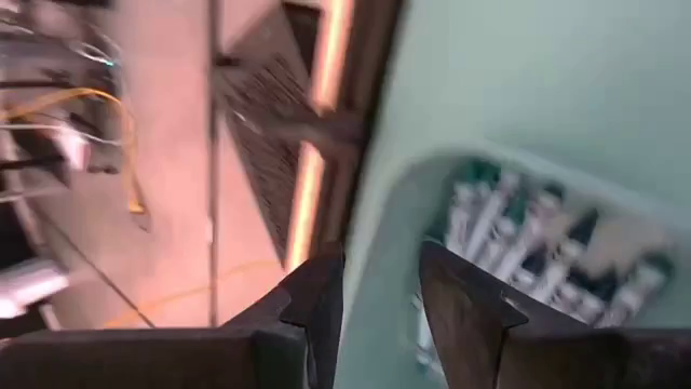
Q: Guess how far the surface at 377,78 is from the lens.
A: 18.0 centimeters
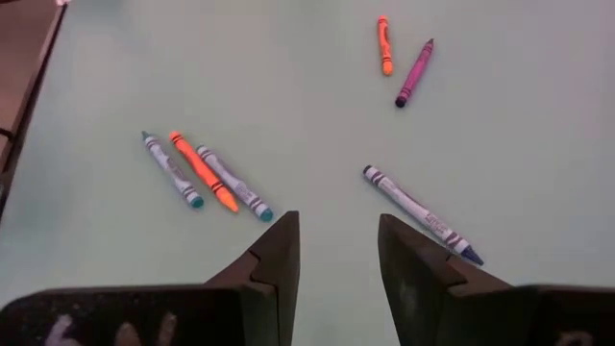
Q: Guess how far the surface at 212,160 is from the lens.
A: 23.2 centimeters
